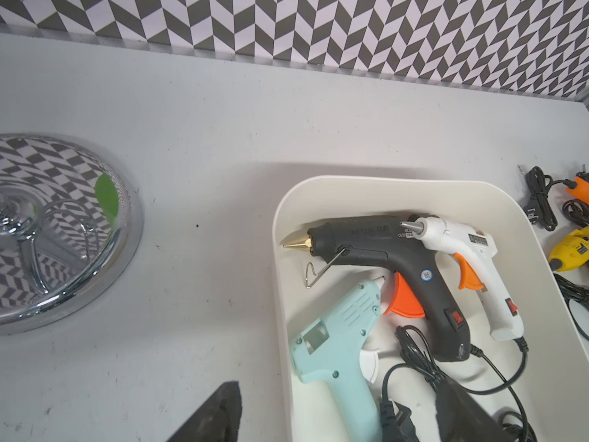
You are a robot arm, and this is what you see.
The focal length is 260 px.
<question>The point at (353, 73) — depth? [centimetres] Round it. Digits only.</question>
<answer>42</answer>
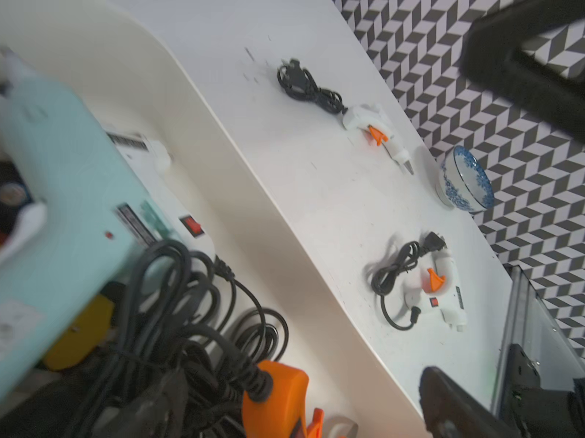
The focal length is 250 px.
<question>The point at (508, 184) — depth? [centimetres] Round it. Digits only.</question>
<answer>51</answer>
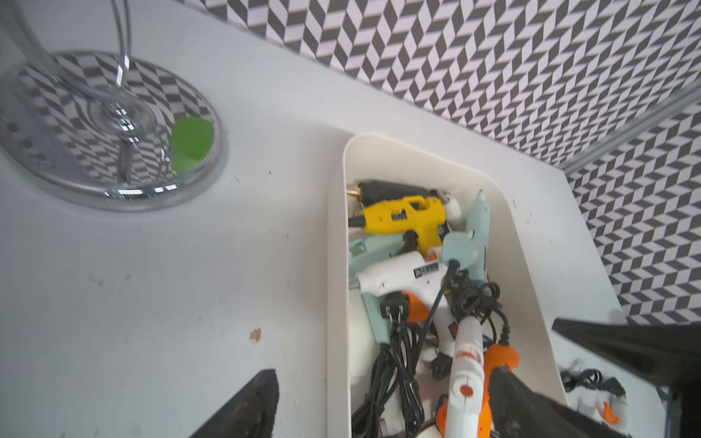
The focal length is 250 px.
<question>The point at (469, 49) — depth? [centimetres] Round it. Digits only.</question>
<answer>43</answer>
